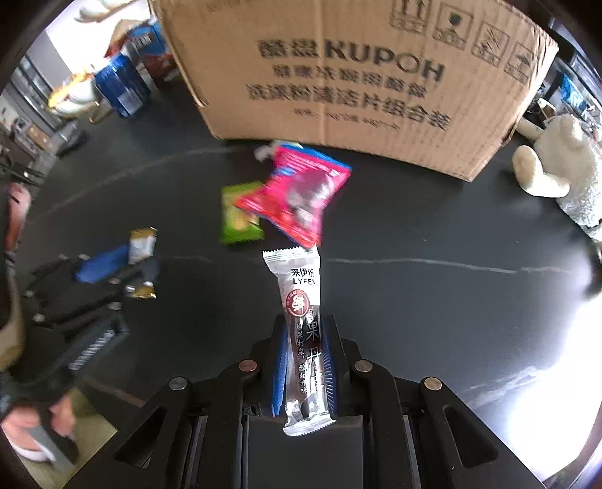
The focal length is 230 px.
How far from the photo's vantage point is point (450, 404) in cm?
5.3

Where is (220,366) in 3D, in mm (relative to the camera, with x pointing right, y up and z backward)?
(-57, -73, -139)

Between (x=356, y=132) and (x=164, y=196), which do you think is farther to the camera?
(x=164, y=196)

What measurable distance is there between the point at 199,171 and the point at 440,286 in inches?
8.51

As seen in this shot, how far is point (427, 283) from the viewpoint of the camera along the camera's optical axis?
5.57 inches

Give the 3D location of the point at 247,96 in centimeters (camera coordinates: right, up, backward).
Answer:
(-4.0, 11.4, -13.0)

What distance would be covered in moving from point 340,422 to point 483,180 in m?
0.231

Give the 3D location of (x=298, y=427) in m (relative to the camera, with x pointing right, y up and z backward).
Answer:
(-0.003, -0.090, -0.100)

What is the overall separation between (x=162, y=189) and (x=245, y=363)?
0.610 ft

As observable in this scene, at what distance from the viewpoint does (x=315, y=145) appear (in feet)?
0.570

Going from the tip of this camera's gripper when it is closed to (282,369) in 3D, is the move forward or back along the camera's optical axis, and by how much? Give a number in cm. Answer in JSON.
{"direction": "back", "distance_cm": 4.8}

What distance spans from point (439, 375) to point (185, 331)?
18.2cm

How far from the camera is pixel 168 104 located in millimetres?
228

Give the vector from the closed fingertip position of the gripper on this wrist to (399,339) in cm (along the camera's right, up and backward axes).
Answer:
(6.0, -1.5, -0.5)

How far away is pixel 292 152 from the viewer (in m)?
0.156

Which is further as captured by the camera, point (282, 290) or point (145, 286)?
point (145, 286)

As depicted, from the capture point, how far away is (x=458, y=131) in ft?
0.360

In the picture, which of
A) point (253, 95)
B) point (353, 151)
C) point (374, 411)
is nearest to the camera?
point (374, 411)

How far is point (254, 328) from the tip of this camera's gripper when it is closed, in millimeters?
38

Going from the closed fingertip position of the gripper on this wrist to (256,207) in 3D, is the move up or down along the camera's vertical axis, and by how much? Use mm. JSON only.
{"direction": "up", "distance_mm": 68}

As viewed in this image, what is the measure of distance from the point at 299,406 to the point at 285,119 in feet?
0.605

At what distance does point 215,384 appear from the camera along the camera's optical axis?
2.58 inches

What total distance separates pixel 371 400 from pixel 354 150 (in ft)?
0.571

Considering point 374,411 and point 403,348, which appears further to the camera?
point 403,348

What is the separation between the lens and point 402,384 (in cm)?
7.1

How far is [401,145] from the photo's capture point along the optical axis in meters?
0.145

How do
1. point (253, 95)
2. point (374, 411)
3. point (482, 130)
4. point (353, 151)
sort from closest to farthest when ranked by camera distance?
point (374, 411), point (482, 130), point (253, 95), point (353, 151)
